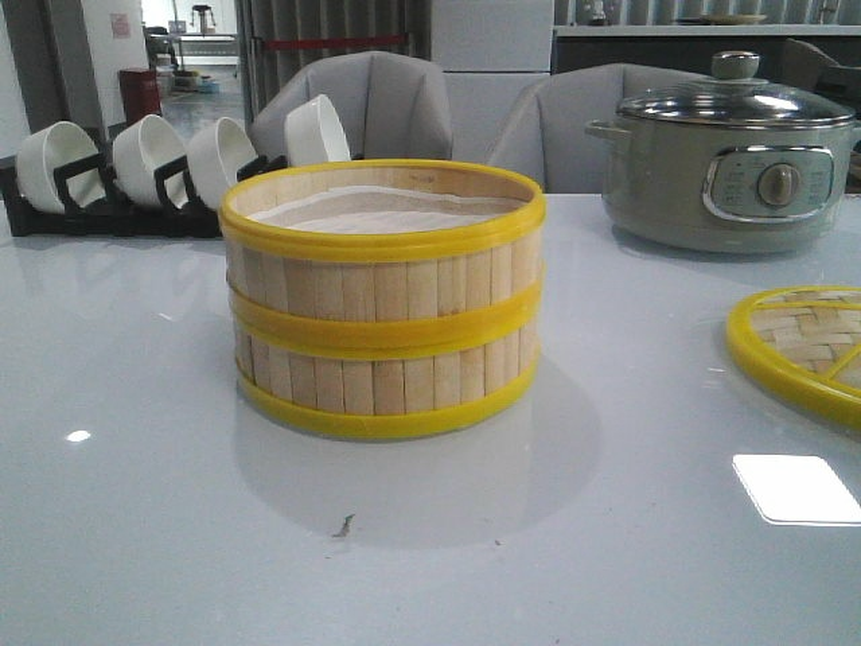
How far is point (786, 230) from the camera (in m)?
0.651
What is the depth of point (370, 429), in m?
0.396
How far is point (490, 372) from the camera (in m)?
0.411
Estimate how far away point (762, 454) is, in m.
0.390
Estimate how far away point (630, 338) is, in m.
0.533
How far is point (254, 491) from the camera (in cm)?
36.4
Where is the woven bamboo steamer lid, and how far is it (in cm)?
(806, 339), 45.9 cm
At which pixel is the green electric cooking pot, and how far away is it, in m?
(710, 187), 0.642 m
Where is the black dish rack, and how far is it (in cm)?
(88, 206), 84.1 cm
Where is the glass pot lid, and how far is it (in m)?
(735, 92), 0.698 m
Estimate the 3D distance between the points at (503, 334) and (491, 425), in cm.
6.0
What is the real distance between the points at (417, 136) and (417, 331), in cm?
118.5
